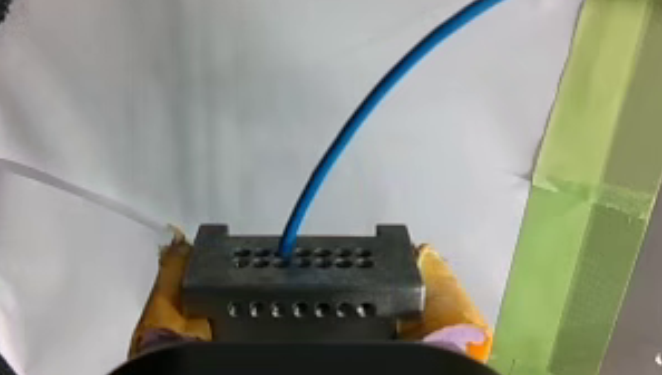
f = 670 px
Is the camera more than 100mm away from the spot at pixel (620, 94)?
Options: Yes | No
Yes
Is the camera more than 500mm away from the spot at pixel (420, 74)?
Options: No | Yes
No
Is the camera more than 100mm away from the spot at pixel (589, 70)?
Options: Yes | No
Yes
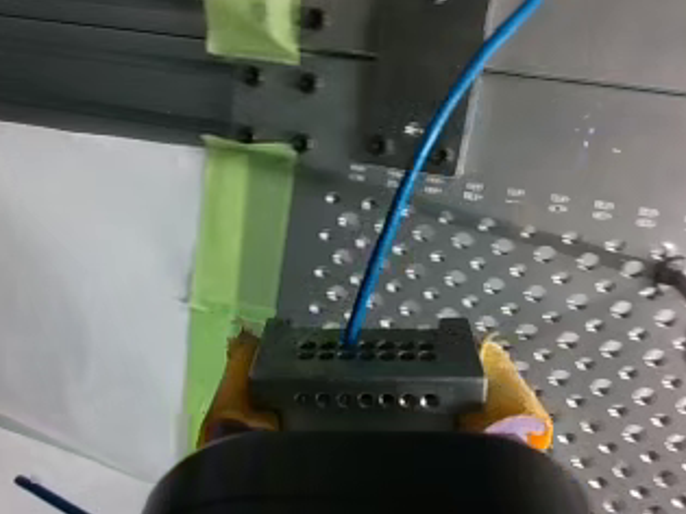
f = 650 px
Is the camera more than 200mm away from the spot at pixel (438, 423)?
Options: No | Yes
No
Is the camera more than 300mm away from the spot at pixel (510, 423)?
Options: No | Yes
No
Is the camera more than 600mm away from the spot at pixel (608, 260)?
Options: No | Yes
No
